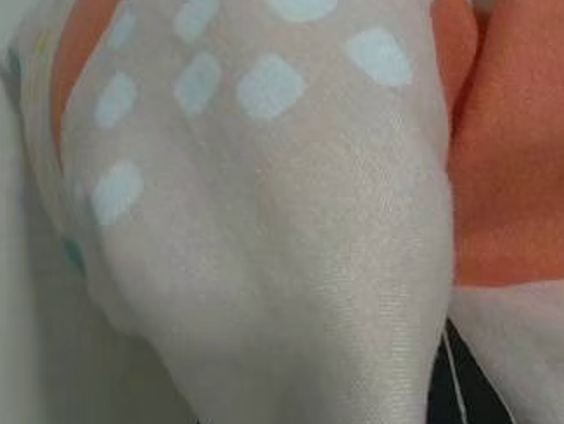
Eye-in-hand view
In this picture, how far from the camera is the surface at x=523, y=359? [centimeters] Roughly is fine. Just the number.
9
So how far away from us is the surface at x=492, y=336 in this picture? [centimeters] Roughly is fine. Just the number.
9
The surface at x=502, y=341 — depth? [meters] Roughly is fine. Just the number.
0.09
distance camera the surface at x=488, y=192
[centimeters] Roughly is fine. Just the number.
10
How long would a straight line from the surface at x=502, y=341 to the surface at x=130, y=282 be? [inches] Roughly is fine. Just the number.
2
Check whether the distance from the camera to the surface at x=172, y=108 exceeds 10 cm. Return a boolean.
false
